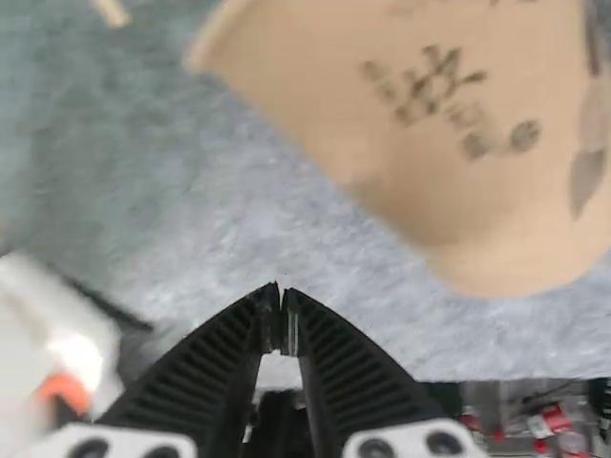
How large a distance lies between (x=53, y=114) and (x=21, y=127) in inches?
0.65

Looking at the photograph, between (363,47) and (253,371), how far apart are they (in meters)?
0.10

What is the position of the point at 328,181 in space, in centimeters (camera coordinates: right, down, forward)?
(0.5, -1.7, 15.2)

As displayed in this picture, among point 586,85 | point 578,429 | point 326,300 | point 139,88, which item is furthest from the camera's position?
point 578,429

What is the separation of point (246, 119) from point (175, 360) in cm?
8.4

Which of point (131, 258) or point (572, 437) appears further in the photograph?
point (572, 437)

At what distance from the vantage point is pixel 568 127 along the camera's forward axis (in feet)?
0.43

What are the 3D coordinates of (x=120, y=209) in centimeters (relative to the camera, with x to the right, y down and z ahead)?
(-7.7, -0.8, 17.1)

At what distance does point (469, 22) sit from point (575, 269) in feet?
0.30

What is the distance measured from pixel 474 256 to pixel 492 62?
6.6cm

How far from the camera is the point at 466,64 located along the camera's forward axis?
0.13 m

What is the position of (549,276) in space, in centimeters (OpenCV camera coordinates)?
(8.3, 1.7, 15.4)

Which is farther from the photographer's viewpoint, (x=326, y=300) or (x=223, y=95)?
(x=326, y=300)

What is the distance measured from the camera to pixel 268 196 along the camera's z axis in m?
0.16

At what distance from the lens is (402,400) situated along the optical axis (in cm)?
8.7

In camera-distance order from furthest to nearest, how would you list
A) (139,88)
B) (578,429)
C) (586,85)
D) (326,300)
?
1. (578,429)
2. (326,300)
3. (139,88)
4. (586,85)

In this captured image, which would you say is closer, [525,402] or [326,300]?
[326,300]

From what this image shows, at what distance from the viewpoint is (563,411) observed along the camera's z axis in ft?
3.58

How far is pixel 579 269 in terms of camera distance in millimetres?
151

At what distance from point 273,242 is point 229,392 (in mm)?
83

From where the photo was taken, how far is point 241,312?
0.12 meters

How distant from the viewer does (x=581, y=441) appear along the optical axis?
1107mm

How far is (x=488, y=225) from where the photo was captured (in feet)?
0.49
